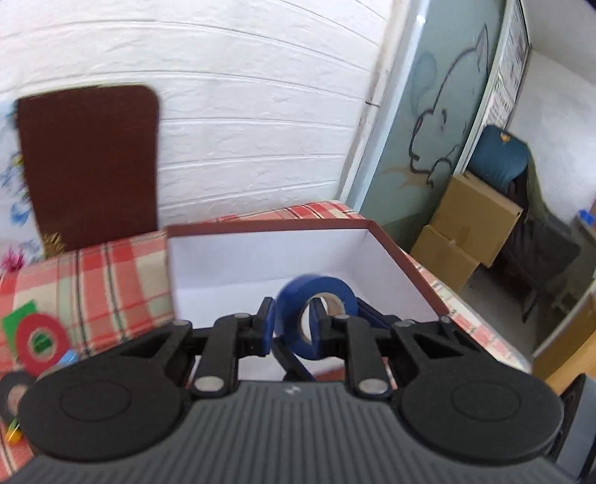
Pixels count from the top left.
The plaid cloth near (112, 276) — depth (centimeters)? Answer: approximately 30.3 centimeters
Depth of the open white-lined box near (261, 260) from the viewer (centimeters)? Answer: approximately 34.0 centimeters
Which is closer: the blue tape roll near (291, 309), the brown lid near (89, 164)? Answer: the blue tape roll
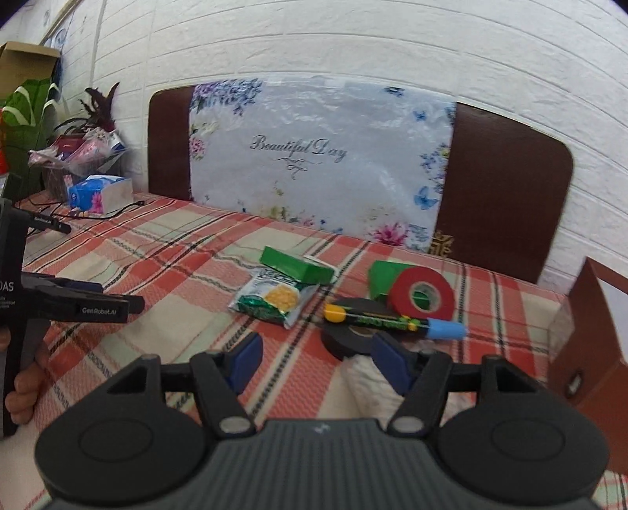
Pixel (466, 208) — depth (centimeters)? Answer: approximately 37.7 centimeters
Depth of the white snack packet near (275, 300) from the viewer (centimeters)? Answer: approximately 25.0 centimeters
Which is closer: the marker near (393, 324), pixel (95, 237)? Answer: the marker near (393, 324)
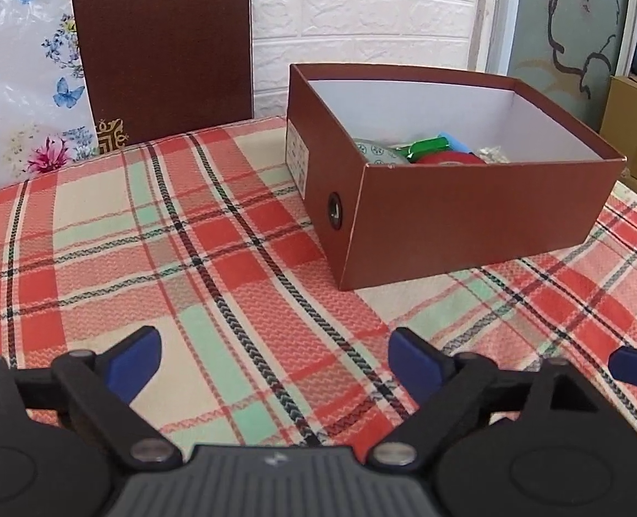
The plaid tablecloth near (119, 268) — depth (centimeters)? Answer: approximately 27.6 centimeters
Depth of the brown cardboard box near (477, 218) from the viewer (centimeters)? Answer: approximately 26.5 centimeters
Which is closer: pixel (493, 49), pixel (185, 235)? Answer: pixel (185, 235)
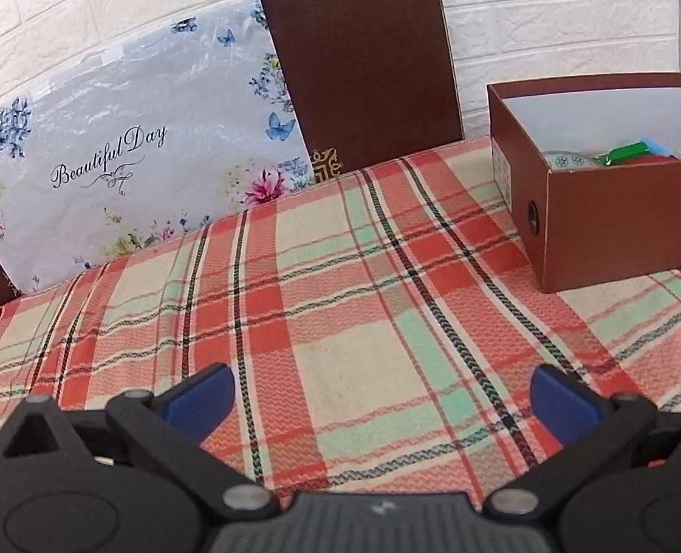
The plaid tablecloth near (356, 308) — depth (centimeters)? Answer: approximately 34.3 centimeters
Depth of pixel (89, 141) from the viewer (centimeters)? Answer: approximately 45.6 centimeters
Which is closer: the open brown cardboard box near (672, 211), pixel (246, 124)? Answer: the open brown cardboard box near (672, 211)
